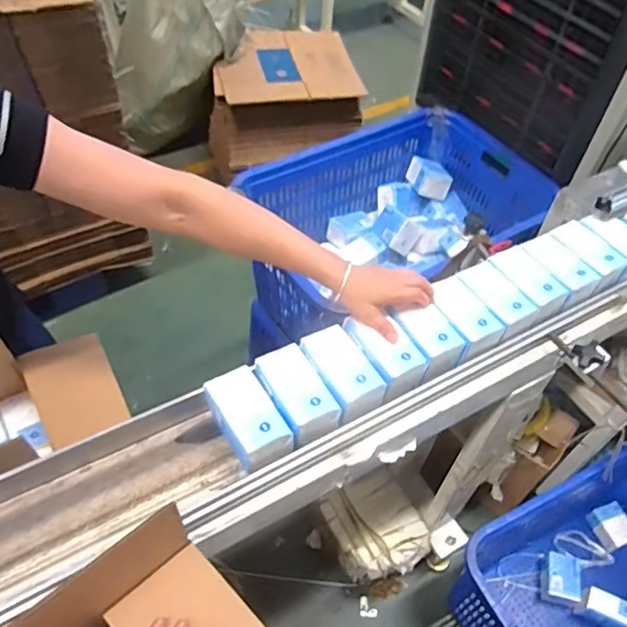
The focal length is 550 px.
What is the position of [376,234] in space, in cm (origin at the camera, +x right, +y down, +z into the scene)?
(18.1, -21.3, 160.3)

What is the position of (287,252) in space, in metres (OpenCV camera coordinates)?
(-0.033, -0.076, 0.747)

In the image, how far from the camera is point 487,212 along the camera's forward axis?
5.260 feet

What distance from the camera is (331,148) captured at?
59.75 inches

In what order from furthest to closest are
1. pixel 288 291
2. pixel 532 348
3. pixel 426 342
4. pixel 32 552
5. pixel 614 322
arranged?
1. pixel 288 291
2. pixel 614 322
3. pixel 532 348
4. pixel 426 342
5. pixel 32 552

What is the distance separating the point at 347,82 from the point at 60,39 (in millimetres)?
1292

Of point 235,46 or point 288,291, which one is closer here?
point 288,291

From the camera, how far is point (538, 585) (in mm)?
1459

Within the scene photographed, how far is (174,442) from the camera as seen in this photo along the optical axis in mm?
747

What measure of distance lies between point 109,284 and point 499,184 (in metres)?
1.365

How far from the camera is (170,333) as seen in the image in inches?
87.22

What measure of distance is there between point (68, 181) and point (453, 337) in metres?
0.526

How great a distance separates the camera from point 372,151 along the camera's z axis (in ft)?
5.237

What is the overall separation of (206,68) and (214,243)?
2.017 metres

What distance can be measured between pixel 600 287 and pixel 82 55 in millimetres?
1302

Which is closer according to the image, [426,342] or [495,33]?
[426,342]

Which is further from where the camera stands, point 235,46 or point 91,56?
point 235,46

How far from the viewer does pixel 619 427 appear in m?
1.242

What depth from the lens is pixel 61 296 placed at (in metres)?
1.956

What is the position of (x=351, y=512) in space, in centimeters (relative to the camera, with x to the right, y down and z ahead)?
(9.7, 51.1, 134.4)

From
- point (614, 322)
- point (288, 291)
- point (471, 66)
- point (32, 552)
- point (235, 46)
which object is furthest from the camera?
point (235, 46)

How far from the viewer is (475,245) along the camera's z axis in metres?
0.997

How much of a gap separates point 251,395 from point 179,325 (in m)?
1.584
